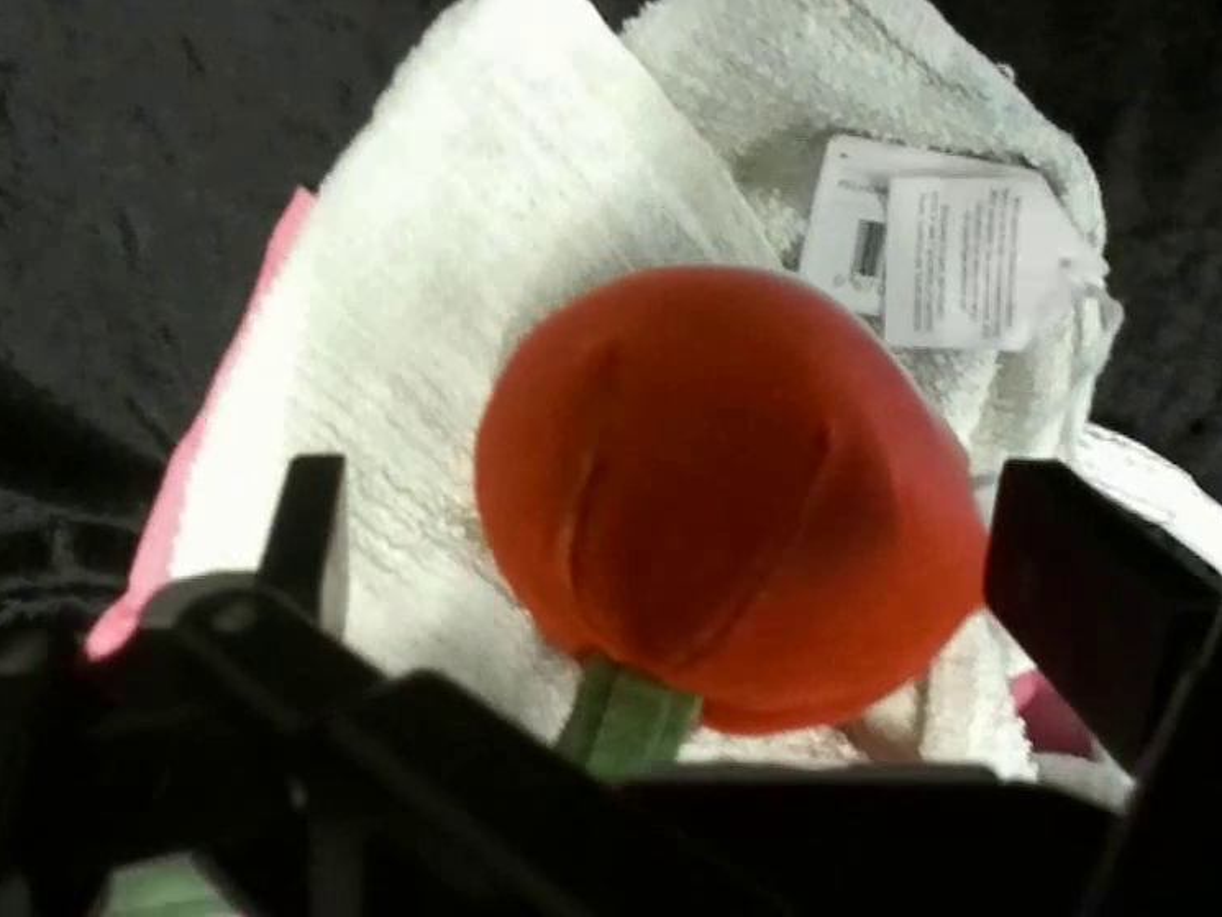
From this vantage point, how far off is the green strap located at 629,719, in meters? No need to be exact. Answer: 0.19 m
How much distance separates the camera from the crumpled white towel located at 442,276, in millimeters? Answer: 234 mm
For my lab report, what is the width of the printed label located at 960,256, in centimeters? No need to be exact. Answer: 5 cm
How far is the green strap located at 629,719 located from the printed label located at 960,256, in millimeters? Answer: 110 mm
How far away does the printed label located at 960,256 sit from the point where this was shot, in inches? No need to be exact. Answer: 9 in
